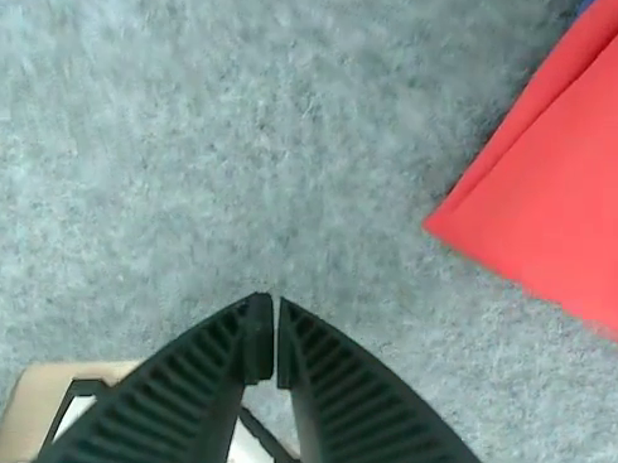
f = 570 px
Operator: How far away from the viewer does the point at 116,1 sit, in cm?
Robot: Maybe 19.1 centimeters.
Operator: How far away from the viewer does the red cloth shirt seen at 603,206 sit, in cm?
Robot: Maybe 19.4 centimeters.
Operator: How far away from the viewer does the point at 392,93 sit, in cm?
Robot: Maybe 20.4 centimeters.
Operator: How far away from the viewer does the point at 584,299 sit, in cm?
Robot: Maybe 21.0 centimeters.
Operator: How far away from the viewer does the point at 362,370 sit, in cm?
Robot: Maybe 10.8 centimeters.
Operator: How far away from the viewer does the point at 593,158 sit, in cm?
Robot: Maybe 18.7 centimeters.
